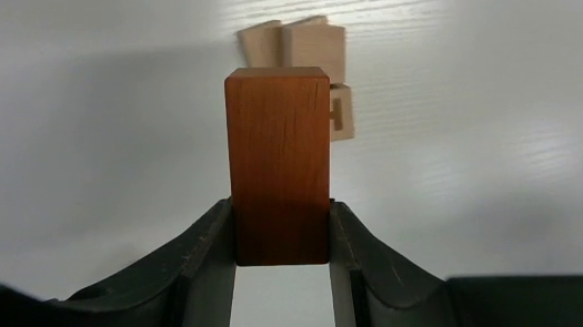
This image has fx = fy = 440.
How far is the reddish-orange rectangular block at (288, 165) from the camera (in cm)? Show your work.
True size ≈ 2.9 cm
Edge pixels: (230, 167), (328, 165)
Apparent size = √((328 − 230)² + (167 − 165)²) = 98 px
Distance = focal length × true size ÷ apparent size = 440 × 2.9 ÷ 98 = 13.0 cm
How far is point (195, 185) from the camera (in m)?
0.28
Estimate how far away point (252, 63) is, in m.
0.26
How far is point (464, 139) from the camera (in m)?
0.31
